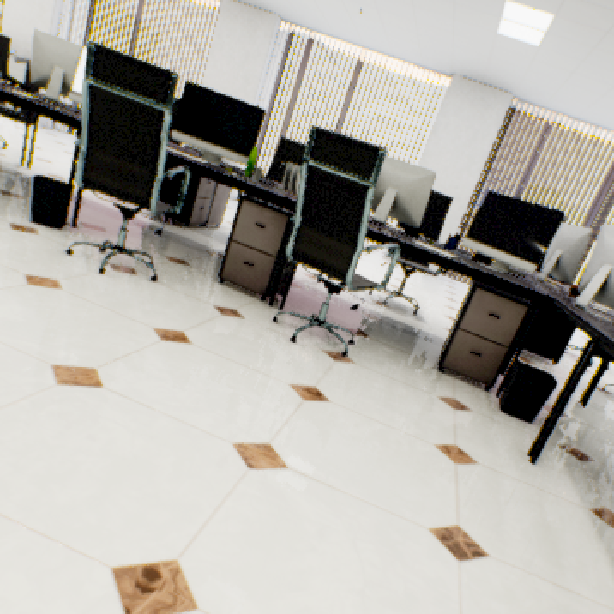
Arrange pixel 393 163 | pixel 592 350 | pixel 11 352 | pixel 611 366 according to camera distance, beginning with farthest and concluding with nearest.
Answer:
pixel 611 366 > pixel 393 163 > pixel 592 350 > pixel 11 352

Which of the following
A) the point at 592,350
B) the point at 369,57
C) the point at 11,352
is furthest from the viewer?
the point at 369,57

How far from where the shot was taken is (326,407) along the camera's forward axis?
254 cm

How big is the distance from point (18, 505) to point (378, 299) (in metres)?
4.64

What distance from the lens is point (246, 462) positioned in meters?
1.85

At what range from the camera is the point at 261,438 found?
2.05 m

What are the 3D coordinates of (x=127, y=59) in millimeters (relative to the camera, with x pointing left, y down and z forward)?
(912, -1241, 2999)

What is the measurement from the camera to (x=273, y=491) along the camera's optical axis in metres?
1.73

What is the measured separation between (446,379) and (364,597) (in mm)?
2434

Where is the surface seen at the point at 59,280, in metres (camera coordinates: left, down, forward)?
(1.33, -0.12, 3.01)

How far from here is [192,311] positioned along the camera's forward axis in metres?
3.26

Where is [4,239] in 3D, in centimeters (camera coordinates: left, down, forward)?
(180, -38, 339)

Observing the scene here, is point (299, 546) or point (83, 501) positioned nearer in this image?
point (83, 501)

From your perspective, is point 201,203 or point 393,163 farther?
point 201,203

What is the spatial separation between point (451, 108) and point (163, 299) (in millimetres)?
7264

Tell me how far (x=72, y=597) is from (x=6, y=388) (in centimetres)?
93

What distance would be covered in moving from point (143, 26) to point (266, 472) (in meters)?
95.6

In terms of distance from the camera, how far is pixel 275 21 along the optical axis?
9579mm

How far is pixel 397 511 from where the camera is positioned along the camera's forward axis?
1.85m

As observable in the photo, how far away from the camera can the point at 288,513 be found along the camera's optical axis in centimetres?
164

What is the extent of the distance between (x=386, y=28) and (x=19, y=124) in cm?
651

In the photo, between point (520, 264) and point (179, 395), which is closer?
point (179, 395)

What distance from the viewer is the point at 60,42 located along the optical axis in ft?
16.5
